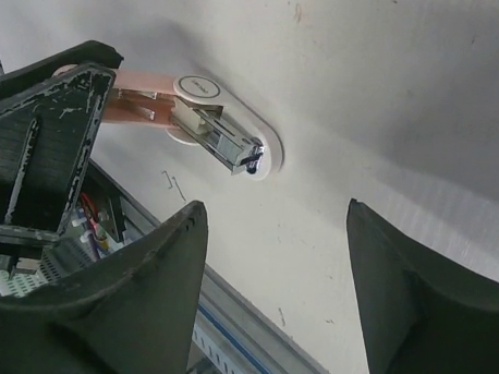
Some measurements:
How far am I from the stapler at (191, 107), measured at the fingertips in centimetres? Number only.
8.4
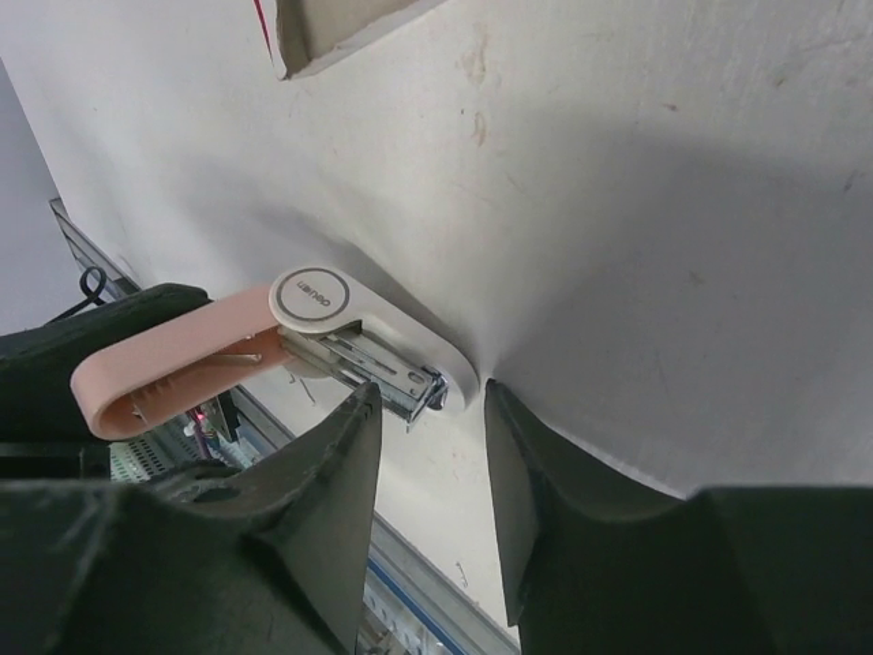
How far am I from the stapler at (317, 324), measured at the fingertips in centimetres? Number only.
3.8
